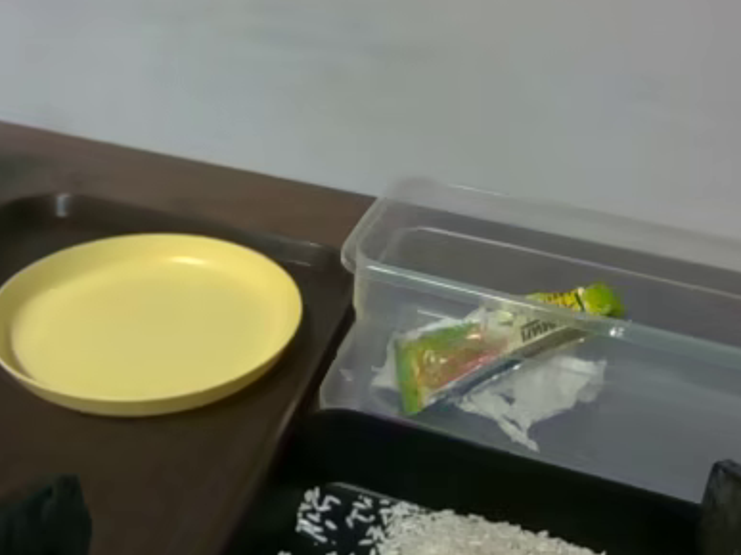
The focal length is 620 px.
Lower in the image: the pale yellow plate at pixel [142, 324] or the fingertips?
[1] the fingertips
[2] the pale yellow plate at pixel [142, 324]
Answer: 1
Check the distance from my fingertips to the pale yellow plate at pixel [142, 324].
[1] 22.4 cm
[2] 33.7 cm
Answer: 2
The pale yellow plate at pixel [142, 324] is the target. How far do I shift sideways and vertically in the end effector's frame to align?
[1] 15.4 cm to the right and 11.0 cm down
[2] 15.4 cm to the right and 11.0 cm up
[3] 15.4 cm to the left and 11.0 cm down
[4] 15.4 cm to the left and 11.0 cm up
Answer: 3
